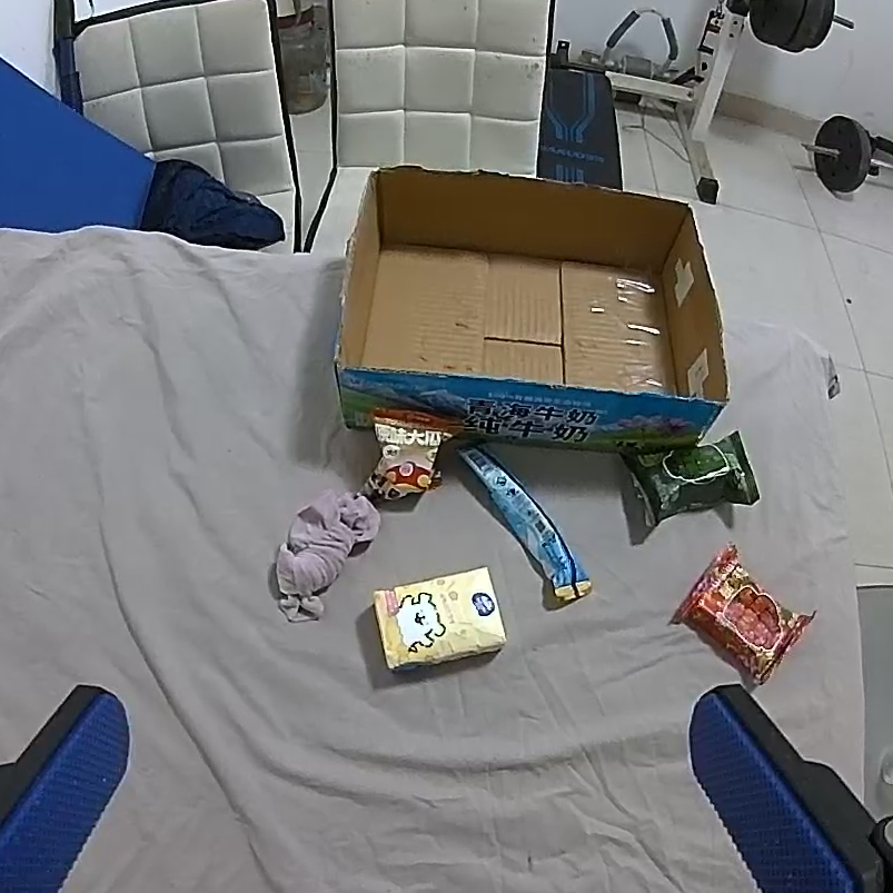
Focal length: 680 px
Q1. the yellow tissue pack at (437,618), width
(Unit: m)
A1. Just about 0.066 meters.

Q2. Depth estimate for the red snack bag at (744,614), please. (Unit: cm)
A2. The camera is 52.7 centimeters from the red snack bag at (744,614).

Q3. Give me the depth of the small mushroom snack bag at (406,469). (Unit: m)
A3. It's roughly 0.561 meters from the lens.

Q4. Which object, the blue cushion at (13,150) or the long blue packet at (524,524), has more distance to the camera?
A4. Probably the blue cushion.

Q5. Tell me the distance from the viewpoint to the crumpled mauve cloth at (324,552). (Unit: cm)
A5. The camera is 55.2 centimeters from the crumpled mauve cloth at (324,552).

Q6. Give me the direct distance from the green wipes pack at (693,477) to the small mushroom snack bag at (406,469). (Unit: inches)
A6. Around 10.1 inches, point to point.

